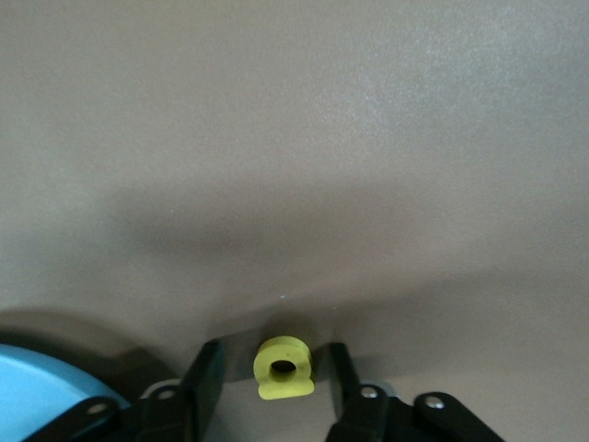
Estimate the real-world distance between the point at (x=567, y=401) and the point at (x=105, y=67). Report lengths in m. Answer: 0.228 m
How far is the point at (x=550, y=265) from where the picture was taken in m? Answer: 0.137 m
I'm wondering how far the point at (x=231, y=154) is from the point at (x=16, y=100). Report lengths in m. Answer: 0.088 m
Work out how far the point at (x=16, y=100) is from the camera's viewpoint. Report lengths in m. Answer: 0.139 m
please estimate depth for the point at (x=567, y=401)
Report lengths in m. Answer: 0.147 m
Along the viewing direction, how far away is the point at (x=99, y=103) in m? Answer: 0.137 m
